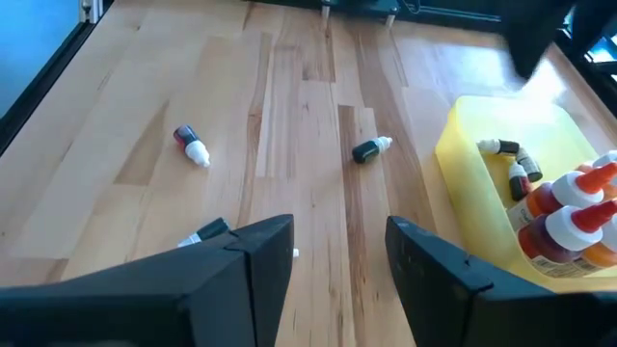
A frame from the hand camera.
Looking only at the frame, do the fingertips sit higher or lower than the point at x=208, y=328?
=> higher
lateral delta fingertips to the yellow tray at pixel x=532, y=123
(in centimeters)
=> right: 22.9cm
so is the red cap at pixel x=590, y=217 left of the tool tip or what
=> no
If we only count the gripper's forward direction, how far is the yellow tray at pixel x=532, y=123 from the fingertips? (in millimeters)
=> 243mm
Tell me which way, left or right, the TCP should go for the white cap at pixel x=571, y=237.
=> right
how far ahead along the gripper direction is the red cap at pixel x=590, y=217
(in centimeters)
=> 8.0cm
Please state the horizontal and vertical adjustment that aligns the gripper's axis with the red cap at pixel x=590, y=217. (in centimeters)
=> right: 16.6cm; down: 3.9cm
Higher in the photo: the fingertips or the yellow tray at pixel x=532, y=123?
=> the yellow tray at pixel x=532, y=123
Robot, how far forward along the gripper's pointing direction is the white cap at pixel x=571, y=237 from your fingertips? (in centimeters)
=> 7.9cm
